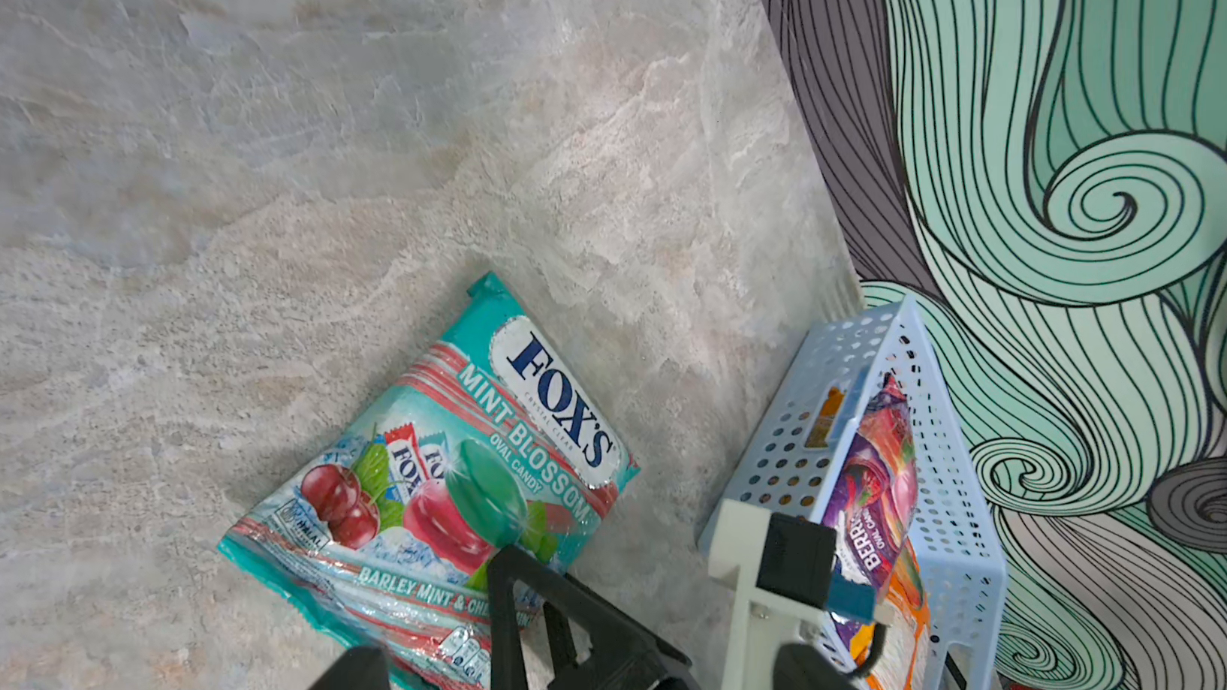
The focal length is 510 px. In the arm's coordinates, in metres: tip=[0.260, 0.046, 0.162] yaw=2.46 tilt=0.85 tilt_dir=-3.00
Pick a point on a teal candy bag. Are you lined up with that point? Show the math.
Teal candy bag: pixel (480, 461)
Spot straight below the gripper: (374, 553)
Error right in the picture ≈ 0.047 m
Error up in the picture ≈ 0.032 m
Picture right, in the arm's axes = (cos(yaw), sin(yaw)) = (cos(2.46), sin(2.46)) = (-0.777, 0.630)
Picture up, in the arm's axes = (-sin(yaw), cos(yaw)) = (-0.630, -0.777)
Move = error right × picture right + error up × picture up = 0.047 × (-0.777, 0.630) + 0.032 × (-0.630, -0.777) = (-0.057, 0.005) m
Goal = tip + move = (0.260, 0.046) + (-0.057, 0.005) = (0.203, 0.051) m
Length of the move = √((-0.057)² + 0.005²) = 0.057 m
Lined up (within 0.02 m)? 0.057 ≥ 0.02, so no
